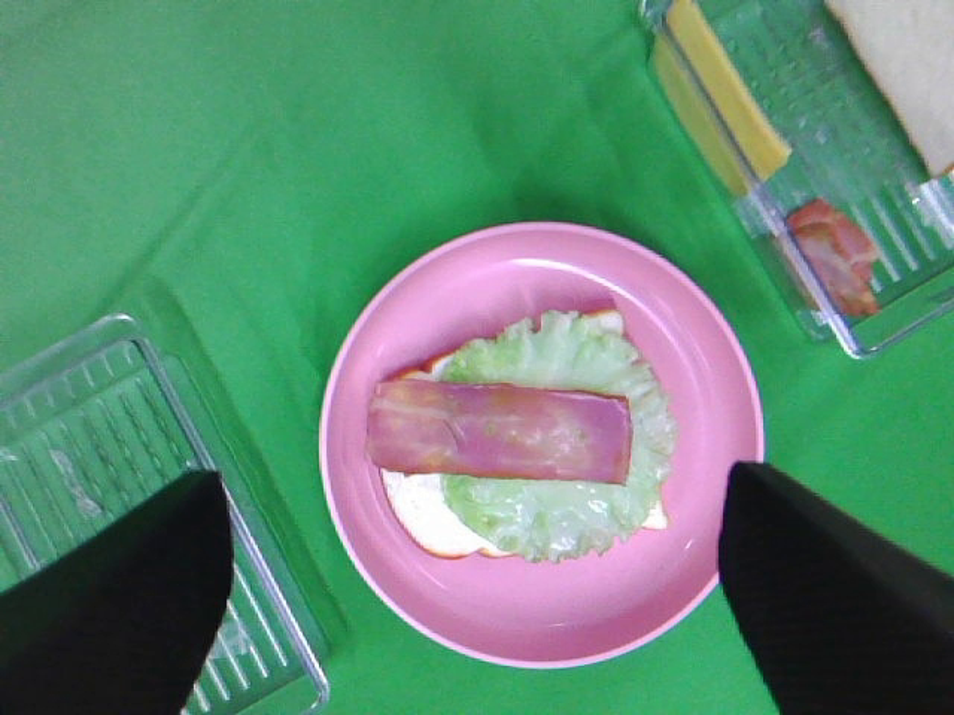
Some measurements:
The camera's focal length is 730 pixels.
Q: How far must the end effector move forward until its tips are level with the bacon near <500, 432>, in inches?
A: 8.0 in
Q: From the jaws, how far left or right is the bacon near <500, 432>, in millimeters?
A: Right 15 mm
